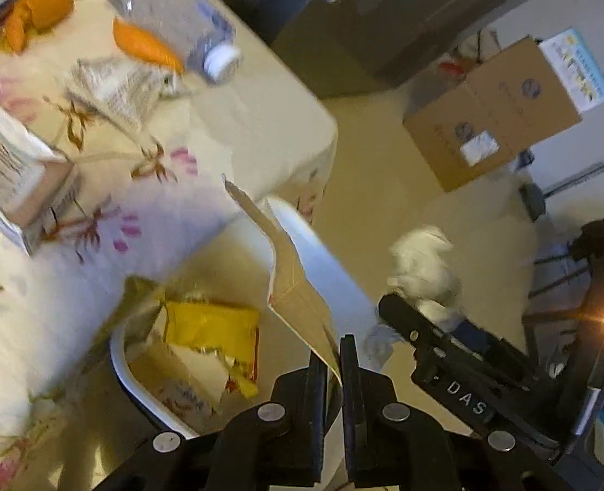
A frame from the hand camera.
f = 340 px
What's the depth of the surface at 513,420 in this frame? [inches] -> 4.3
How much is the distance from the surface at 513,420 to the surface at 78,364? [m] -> 0.222
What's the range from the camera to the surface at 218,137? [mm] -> 253
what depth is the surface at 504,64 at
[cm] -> 83.9
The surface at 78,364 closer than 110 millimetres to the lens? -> nope
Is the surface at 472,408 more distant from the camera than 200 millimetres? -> nope
